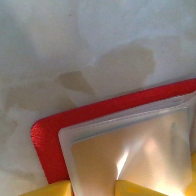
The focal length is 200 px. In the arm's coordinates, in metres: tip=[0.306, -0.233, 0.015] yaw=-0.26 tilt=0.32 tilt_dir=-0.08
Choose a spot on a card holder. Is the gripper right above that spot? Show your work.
Card holder: pixel (46, 147)
Where the gripper would land: (93, 189)
Offset right in the image ≈ -0.019 m
Offset up in the image ≈ 0.026 m
Image right, in the arm's axes = (cos(yaw), sin(yaw)) = (cos(-0.26), sin(-0.26)) = (0.966, -0.257)
Image up, in the arm's axes = (-sin(yaw), cos(yaw)) = (0.257, 0.966)
Move = offset right × image right + offset up × image up = -0.019 × (0.966, -0.257) + 0.026 × (0.257, 0.966) = (-0.012, 0.030) m
New position = tip + move = (0.306, -0.233) + (-0.012, 0.030) = (0.294, -0.203) m
Length of the move = √((-0.012)² + 0.030²) = 0.032 m
Lined up (within 0.02 m)? 0.032 ≥ 0.02, so no
